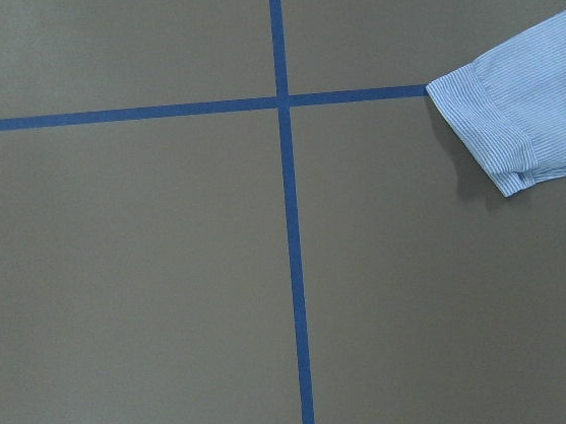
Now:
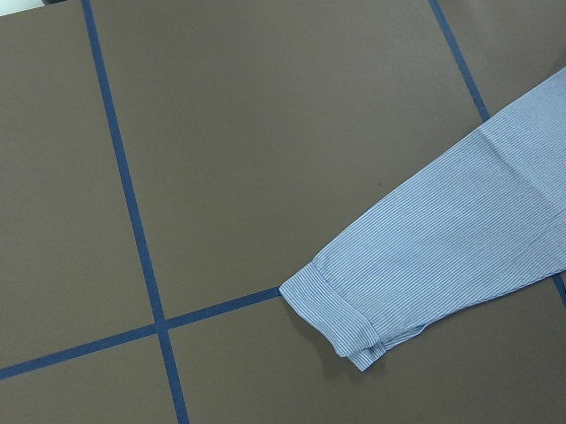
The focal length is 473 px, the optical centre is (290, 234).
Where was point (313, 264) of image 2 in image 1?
[473, 66]
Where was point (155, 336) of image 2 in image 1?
[275, 110]
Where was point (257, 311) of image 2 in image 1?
[395, 107]
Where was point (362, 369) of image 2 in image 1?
[506, 194]
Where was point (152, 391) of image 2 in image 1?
[263, 169]
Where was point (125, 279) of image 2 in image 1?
[251, 40]
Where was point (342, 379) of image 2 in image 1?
[478, 203]
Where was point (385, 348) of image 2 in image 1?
[536, 180]
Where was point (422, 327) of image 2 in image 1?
out of view
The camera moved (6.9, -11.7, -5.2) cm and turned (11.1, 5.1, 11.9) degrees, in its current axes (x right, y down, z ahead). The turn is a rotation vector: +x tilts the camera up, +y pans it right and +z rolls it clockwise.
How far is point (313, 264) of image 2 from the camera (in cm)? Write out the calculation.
Same point in image 1: (473, 66)
Lens distortion: small
Without the rotation = (473, 66) rotated by (-11.1, -5.1, -11.9) degrees = (392, 139)
Disparity in y = 139 - 264 = -125 px
Pixels from centre = 139 - 234 = -95 px
Depth = (focal length * move down - pixels from centre * move ahead) / disparity = (473 * (-11.7) - (-95) * (-5.2)) / (-125) = (-5534.1 - 494) / (-125) = -6028.1 / (-125) = 48.2 cm
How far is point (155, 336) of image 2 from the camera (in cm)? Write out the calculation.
Same point in image 1: (275, 110)
Lens distortion: small
Without the rotation = (275, 110) rotated by (-11.1, -5.1, -11.9) degrees = (218, 213)
Disparity in y = 213 - 336 = -123 px
Pixels from centre = 213 - 234 = -21 px
Depth = (focal length * move down - pixels from centre * move ahead) / disparity = (473 * (-11.7) - (-21) * (-5.2)) / (-123) = (-5534.1 - 109.2) / (-123) = -5643.3 / (-123) = 45.9 cm
